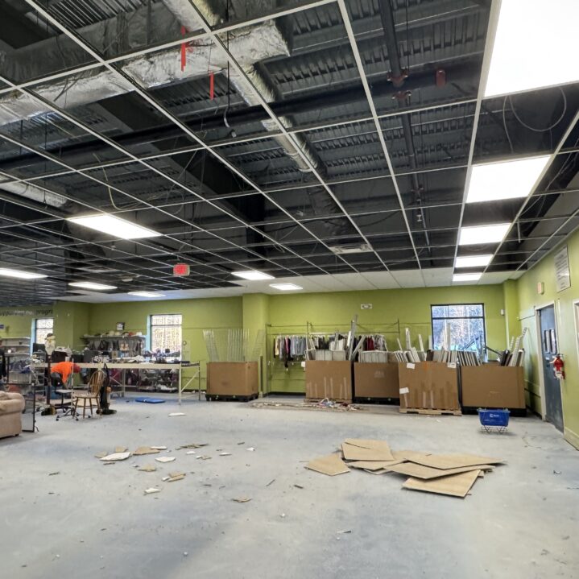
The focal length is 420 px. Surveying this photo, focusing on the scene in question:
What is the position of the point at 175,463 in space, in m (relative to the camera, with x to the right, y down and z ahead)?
(-1.43, 2.17, 5.26)

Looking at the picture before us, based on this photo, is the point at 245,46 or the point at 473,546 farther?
the point at 473,546

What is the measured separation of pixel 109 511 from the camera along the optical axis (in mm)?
3736

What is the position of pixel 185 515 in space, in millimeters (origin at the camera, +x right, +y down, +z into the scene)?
(-897, 1955, 3637)

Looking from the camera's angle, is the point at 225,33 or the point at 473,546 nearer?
the point at 225,33

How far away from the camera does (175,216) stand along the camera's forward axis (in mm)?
5129

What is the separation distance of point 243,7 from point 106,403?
8.87m

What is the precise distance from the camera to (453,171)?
4953mm

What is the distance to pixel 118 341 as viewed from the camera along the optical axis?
1394 cm

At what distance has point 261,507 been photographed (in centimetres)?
381

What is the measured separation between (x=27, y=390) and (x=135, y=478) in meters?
4.23

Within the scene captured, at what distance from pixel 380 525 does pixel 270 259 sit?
489 cm

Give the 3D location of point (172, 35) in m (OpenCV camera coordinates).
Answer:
(-0.60, -1.31, 2.17)

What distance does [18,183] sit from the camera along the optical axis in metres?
4.19

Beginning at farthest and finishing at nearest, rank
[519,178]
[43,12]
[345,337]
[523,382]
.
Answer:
[345,337], [523,382], [519,178], [43,12]

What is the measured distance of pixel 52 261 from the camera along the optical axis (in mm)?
7695

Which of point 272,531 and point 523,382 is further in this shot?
point 523,382

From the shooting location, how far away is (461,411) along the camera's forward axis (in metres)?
8.83

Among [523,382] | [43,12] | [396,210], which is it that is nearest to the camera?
[43,12]

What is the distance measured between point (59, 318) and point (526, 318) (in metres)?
13.7

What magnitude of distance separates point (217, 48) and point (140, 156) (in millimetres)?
1603

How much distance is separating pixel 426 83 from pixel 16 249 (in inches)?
261

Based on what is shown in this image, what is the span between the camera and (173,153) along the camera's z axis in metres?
3.36
